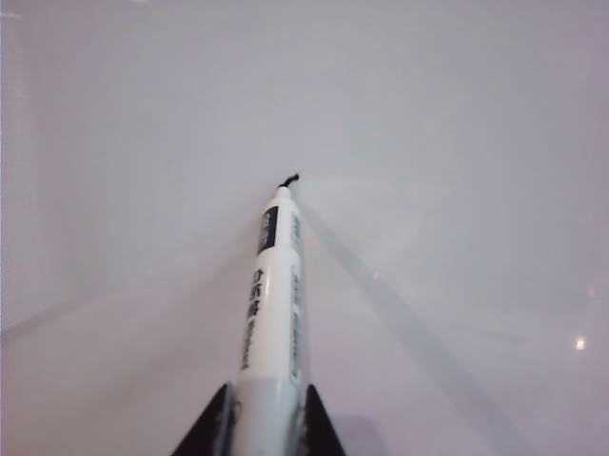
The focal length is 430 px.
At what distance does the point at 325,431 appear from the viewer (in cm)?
8.2

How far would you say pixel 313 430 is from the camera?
8.2 centimetres

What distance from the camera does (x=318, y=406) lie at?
88mm
